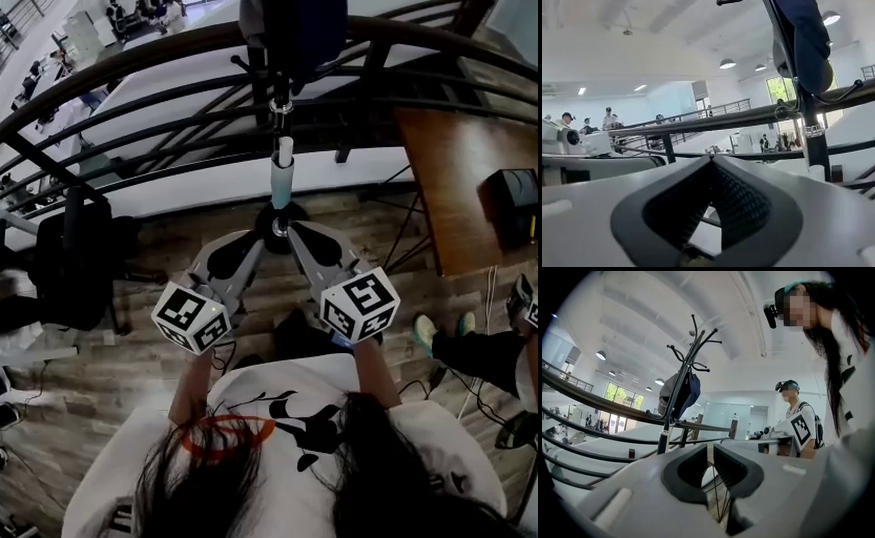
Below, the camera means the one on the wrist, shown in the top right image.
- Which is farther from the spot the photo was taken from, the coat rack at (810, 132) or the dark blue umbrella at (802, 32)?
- It's the coat rack.
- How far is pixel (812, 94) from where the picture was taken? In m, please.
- Pixel (812, 94) sits about 0.28 m away.
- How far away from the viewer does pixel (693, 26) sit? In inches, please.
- Its depth is about 150 in.
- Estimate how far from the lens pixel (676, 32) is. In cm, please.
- It's about 400 cm away.
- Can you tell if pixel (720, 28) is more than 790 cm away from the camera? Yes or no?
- no
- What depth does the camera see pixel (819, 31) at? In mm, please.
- It's 209 mm away.
